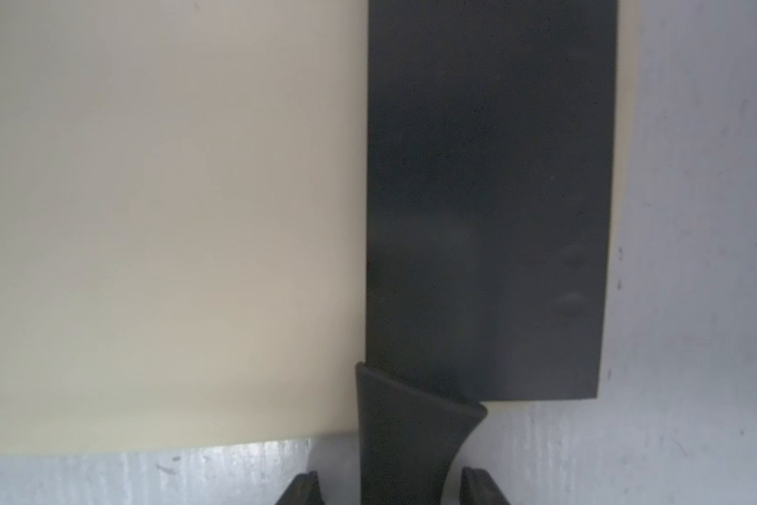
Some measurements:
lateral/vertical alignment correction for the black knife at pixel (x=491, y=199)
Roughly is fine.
Right: 3 cm / up: 7 cm.

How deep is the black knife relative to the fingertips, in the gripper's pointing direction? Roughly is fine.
Roughly 3 cm.

